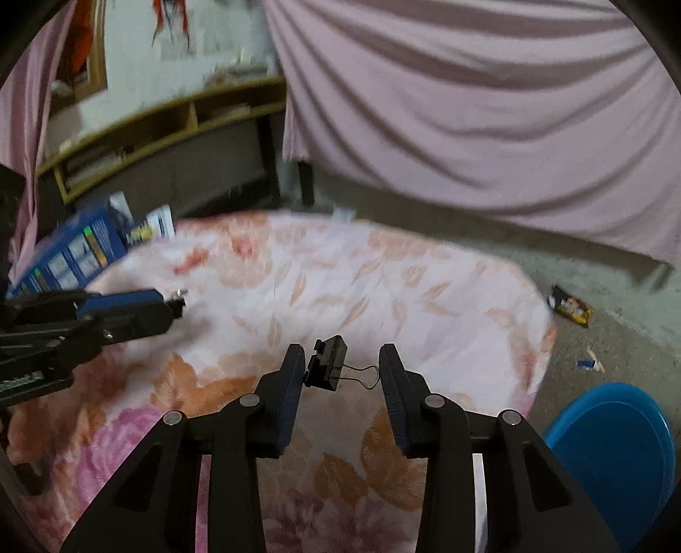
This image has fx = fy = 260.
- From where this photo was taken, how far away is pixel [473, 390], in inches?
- 4.7 inches
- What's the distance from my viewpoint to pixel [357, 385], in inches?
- 5.3 inches
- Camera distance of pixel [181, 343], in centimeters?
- 15.8 centimeters
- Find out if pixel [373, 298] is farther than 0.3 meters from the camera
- no
